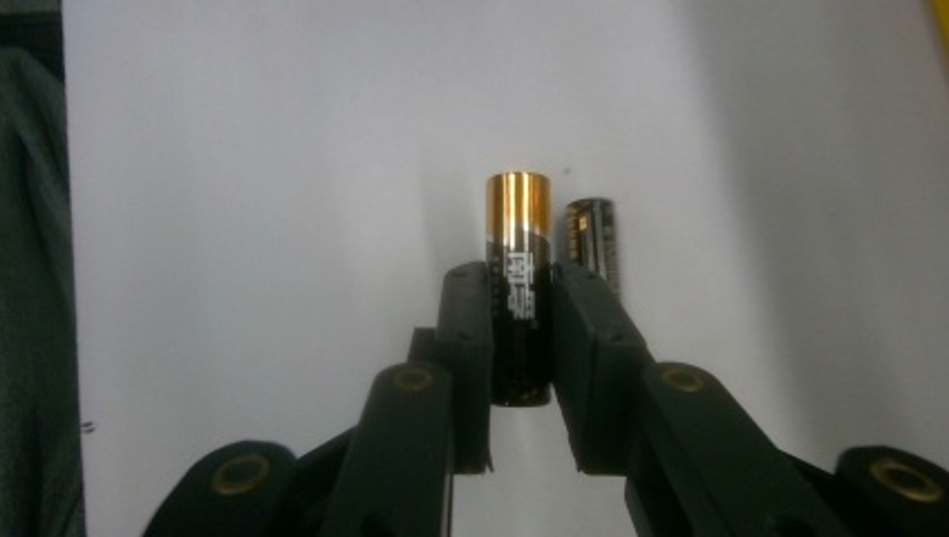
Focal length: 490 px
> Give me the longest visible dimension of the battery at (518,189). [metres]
0.05 m
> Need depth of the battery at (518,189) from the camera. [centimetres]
10 cm
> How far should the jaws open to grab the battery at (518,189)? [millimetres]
12 mm
